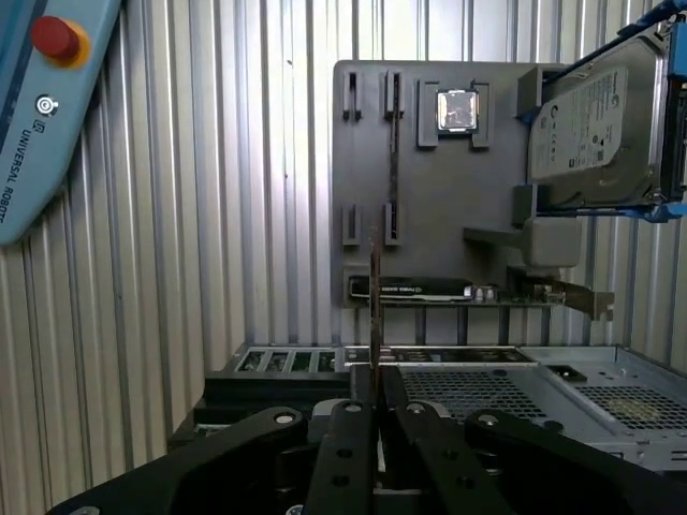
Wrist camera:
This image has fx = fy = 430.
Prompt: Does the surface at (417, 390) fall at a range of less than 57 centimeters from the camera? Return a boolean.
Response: True

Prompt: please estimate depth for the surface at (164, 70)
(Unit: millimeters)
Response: 364 millimeters.

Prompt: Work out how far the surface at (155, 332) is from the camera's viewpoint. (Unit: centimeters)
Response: 38.9 centimeters.

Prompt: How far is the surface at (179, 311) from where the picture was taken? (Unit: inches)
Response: 15.2 inches.

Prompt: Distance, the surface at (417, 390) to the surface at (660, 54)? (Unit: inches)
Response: 9.6 inches.

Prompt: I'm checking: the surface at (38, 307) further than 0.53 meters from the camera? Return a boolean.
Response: False

